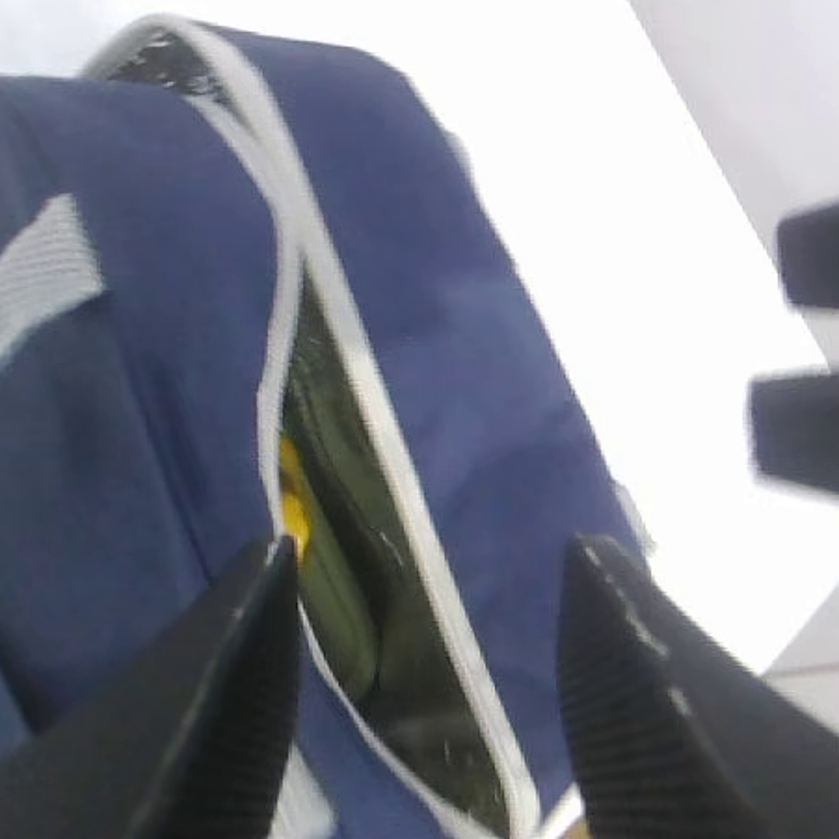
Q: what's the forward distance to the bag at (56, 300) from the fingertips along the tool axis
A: 53 millimetres
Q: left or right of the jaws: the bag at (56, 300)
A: left
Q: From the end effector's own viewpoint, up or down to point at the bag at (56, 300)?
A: up
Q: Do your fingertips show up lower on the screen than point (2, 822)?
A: no
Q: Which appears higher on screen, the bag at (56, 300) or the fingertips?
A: the bag at (56, 300)
